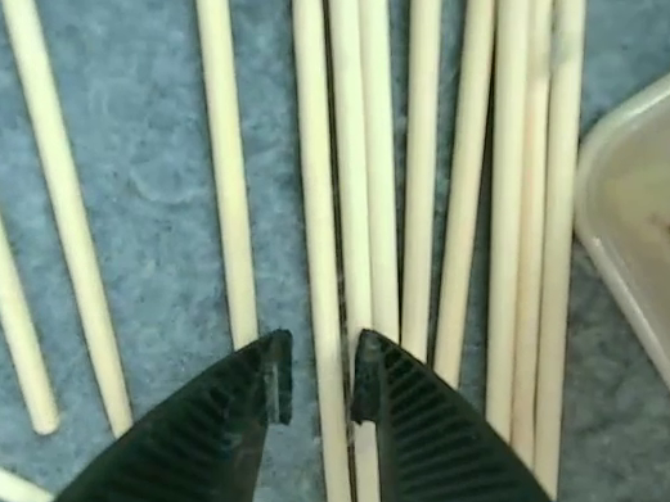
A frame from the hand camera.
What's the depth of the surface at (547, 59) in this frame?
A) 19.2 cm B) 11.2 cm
B) 11.2 cm
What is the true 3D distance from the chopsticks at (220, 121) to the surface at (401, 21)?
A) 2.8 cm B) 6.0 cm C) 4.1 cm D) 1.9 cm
C) 4.1 cm
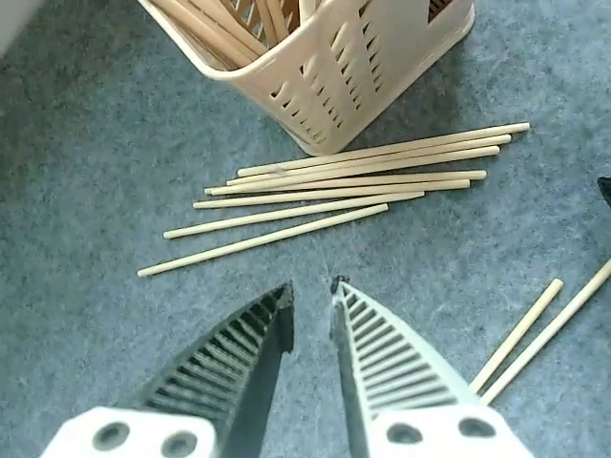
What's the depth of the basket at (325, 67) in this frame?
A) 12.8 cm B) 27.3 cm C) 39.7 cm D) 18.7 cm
D) 18.7 cm
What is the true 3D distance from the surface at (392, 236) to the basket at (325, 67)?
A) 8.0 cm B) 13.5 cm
B) 13.5 cm
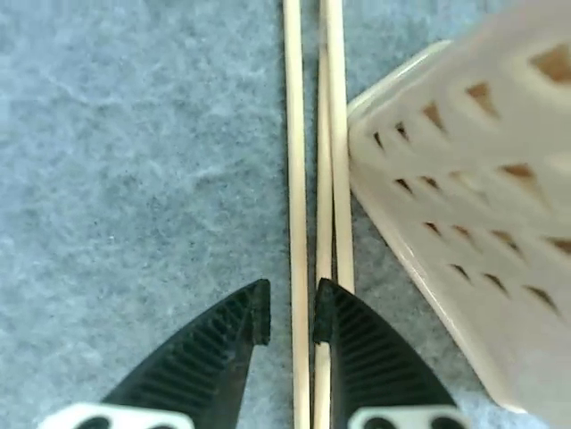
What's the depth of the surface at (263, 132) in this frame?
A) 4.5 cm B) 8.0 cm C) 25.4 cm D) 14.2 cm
D) 14.2 cm
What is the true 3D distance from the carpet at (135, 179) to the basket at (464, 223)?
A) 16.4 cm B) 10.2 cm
B) 10.2 cm
